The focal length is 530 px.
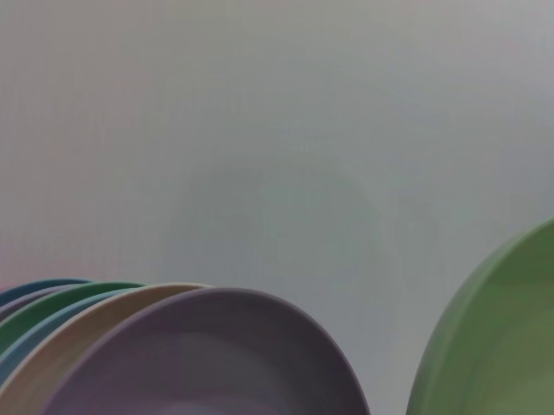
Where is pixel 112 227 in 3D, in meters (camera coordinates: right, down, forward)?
(-0.122, 0.014, 0.409)

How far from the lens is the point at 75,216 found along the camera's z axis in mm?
404

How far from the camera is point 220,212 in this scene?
42.7 cm

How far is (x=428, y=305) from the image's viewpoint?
45.0cm

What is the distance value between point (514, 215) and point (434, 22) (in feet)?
0.614

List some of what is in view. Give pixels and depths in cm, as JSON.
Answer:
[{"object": "lavender plate", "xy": [208, 354], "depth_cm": 23.3}]

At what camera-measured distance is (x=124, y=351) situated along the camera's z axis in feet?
0.669

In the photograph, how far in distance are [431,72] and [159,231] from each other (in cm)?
27.6

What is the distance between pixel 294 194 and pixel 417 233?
0.369ft

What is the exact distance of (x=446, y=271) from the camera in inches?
17.94

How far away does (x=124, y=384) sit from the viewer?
0.686 ft

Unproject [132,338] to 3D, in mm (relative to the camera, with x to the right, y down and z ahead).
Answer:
(-53, 50, 205)

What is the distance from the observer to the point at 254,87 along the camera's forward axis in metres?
0.444

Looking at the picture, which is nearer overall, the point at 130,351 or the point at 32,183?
the point at 130,351

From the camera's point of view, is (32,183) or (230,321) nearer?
(230,321)

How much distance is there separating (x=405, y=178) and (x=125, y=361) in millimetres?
318

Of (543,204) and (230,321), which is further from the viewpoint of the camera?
(543,204)

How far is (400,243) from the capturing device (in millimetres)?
452
